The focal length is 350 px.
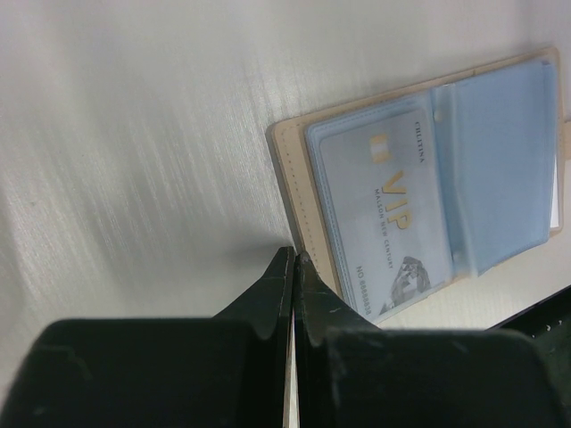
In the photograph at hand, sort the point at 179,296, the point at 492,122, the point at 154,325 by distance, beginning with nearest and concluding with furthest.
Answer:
the point at 154,325 < the point at 179,296 < the point at 492,122

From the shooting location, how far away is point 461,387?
30 millimetres

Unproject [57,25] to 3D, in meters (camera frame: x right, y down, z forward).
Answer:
(-0.074, -0.060, 0.110)

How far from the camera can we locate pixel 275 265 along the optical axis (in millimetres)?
121

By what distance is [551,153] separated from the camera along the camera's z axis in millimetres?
179

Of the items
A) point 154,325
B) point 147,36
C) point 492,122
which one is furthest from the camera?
point 492,122

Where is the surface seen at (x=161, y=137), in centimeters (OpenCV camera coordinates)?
(-4.7, -2.8, 12.7)

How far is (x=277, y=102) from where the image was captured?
0.138 metres

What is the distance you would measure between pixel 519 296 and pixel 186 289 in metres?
0.194

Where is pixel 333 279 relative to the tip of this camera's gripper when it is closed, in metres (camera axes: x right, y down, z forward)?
(0.018, 0.010, 0.006)

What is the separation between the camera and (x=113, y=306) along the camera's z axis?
0.133 meters

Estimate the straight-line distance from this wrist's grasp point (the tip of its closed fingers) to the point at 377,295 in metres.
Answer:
0.046

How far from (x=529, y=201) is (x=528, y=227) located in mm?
15

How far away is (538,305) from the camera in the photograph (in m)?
0.219

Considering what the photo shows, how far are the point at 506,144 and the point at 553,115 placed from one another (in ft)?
0.108

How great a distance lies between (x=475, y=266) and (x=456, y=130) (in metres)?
0.072

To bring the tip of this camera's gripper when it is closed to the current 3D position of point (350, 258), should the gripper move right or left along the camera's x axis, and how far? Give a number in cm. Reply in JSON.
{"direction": "right", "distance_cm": 2.6}

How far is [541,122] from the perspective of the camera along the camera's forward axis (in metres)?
0.172

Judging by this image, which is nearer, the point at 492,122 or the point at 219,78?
the point at 219,78

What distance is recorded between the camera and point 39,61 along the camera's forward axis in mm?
110

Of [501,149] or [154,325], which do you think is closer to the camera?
[154,325]

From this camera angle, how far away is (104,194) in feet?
0.407

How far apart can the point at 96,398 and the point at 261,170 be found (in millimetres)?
117

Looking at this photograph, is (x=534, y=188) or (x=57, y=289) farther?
(x=534, y=188)

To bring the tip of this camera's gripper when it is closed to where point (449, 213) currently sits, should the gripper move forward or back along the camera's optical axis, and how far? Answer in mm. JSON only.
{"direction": "forward", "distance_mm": 19}

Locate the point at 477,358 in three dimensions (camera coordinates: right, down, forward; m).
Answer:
(0.017, 0.013, 0.031)
